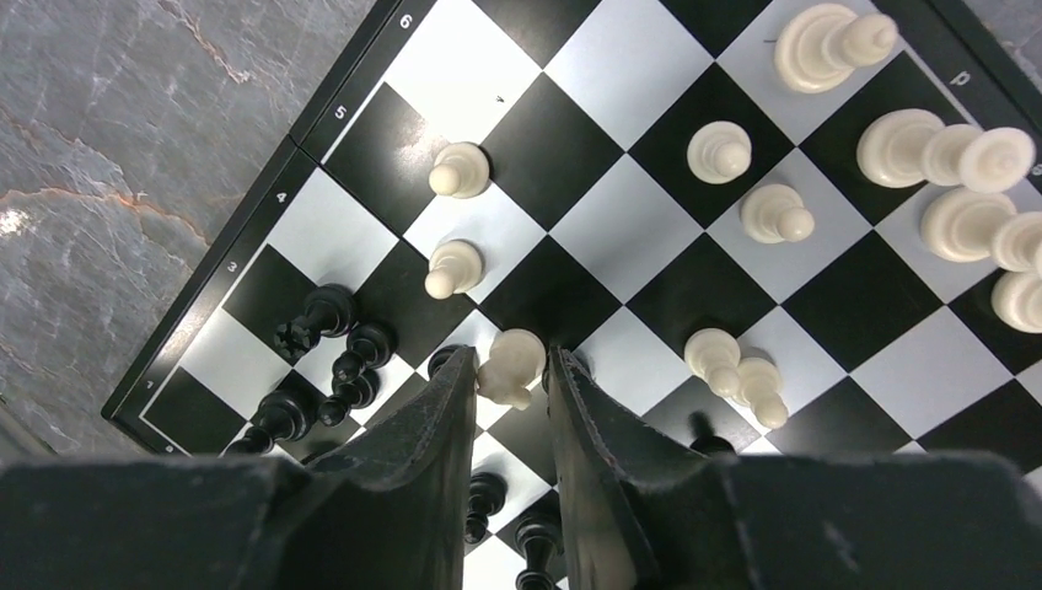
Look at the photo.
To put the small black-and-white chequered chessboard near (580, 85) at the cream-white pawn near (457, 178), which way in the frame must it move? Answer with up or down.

down

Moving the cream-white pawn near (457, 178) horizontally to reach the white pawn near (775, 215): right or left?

right

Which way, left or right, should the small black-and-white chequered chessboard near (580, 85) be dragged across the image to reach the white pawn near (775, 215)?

right

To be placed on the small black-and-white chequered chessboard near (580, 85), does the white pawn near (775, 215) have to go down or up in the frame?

up

